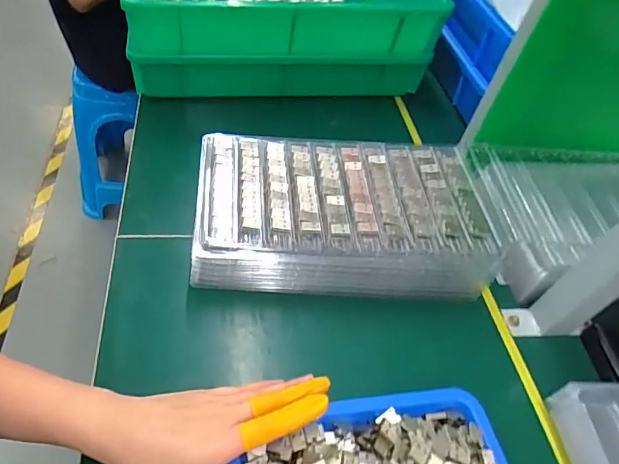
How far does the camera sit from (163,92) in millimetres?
669

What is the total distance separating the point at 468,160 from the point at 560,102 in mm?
115

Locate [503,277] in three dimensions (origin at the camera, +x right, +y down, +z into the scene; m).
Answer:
(0.205, 0.049, 0.522)

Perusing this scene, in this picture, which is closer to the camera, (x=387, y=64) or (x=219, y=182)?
(x=219, y=182)

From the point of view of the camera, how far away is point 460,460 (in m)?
0.360

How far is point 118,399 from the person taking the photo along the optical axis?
33.0cm

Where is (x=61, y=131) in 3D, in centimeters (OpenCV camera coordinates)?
(-104.7, -42.8, 181.9)

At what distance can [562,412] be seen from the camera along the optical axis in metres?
0.421

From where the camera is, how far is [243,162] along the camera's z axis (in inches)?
19.06

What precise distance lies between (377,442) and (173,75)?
533 mm

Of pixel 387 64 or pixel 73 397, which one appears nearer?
pixel 73 397

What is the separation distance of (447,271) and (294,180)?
6.88 inches

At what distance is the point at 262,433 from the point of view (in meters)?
0.323

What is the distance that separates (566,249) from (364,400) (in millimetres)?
266

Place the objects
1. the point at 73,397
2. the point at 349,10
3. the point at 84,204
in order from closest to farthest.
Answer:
1. the point at 73,397
2. the point at 349,10
3. the point at 84,204

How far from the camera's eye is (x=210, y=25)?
561 millimetres

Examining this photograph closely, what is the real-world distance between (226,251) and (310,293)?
10.8cm

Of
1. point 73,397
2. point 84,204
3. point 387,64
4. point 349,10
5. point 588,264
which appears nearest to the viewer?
point 73,397

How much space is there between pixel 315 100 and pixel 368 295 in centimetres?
35.7

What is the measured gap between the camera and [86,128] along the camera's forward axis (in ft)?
4.125

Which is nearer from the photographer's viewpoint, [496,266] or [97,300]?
[496,266]

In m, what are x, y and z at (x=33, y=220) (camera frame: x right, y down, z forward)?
(-0.943, -0.039, 1.456)

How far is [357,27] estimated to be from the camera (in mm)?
620
